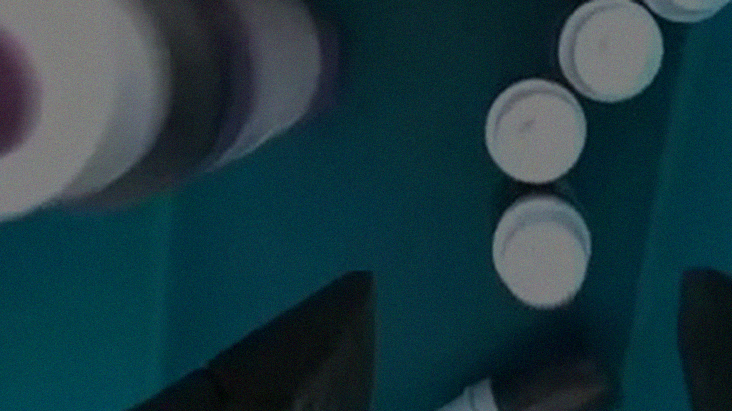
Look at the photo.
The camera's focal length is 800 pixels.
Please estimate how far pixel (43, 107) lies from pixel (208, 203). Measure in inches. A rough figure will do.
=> About 4 in
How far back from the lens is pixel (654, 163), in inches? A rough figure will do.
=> About 7 in
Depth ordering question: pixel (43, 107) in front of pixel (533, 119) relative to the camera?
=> Yes
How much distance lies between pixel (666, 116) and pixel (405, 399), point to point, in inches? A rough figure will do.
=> About 3 in
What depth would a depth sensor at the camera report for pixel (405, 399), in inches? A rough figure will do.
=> About 7 in
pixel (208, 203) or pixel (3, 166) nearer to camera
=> Pixel (3, 166)
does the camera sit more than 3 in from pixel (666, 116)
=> Yes
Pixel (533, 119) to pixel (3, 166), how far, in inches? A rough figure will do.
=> About 3 in
